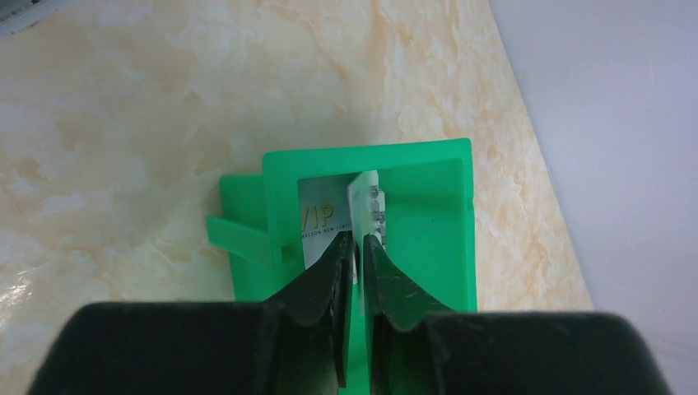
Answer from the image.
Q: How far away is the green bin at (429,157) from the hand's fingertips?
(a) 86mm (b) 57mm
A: b
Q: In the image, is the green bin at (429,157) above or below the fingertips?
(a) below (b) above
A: b
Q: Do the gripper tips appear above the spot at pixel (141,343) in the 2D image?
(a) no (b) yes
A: b
